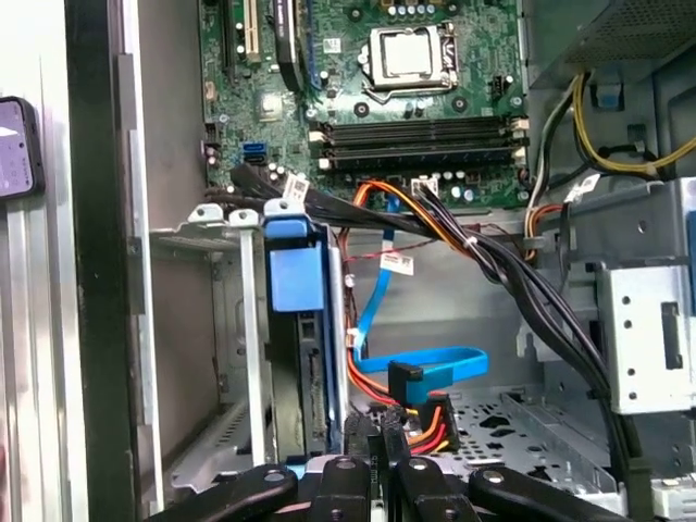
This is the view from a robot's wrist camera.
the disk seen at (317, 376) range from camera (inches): 7.5
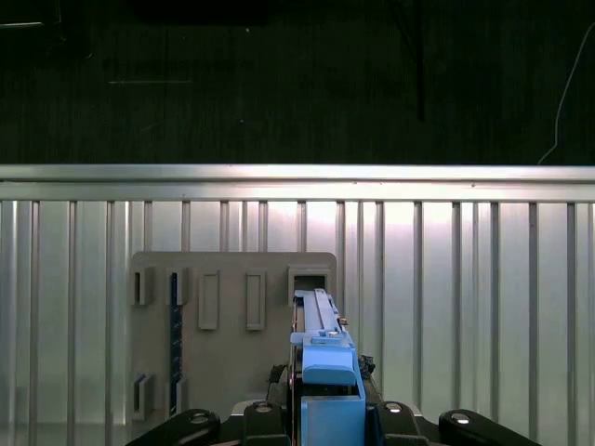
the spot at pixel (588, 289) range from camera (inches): 14.8
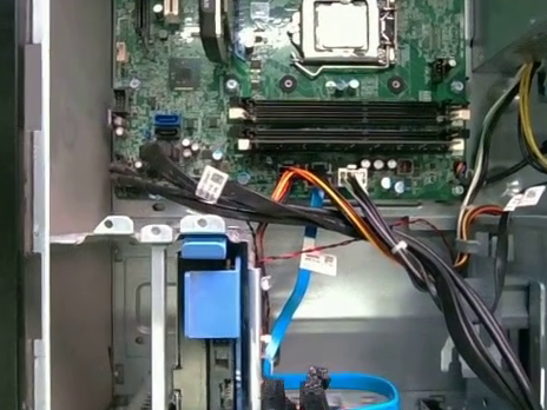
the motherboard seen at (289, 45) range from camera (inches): 12.8
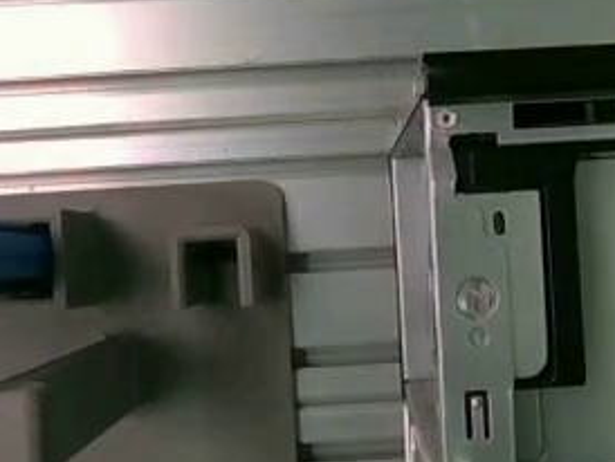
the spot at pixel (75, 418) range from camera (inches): 10.7
